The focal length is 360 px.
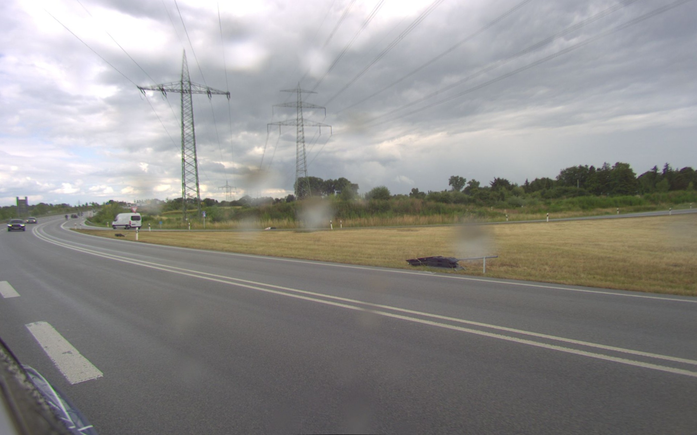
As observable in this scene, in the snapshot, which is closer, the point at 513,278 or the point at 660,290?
the point at 660,290

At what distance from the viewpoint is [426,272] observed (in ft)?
33.3

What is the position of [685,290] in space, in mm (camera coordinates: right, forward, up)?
(6599, 6984, -1402)

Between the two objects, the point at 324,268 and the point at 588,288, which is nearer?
the point at 588,288

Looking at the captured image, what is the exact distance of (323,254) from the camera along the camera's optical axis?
659 inches

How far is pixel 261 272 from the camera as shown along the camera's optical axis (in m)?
10.8

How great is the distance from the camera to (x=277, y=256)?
50.6 feet

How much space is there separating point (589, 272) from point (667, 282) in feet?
5.45

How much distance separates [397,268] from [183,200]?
66.9 meters

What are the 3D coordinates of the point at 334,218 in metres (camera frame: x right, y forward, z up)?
(-1.45, 58.08, -0.41)

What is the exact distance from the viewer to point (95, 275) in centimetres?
1052

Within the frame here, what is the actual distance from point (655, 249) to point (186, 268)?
17254mm

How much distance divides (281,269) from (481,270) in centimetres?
607

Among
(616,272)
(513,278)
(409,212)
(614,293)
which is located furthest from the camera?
(409,212)

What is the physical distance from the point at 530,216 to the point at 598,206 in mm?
21956

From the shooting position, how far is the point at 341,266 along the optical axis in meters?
11.9

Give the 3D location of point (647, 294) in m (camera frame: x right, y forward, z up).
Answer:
(5.69, 6.76, -1.42)

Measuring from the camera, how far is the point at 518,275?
958cm

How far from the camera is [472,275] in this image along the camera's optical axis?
954cm

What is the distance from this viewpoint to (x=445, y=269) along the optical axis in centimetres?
1040

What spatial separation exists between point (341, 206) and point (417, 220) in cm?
1306

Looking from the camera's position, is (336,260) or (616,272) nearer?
(616,272)

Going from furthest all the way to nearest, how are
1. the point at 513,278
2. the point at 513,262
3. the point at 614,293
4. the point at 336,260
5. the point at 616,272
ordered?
the point at 336,260, the point at 513,262, the point at 616,272, the point at 513,278, the point at 614,293
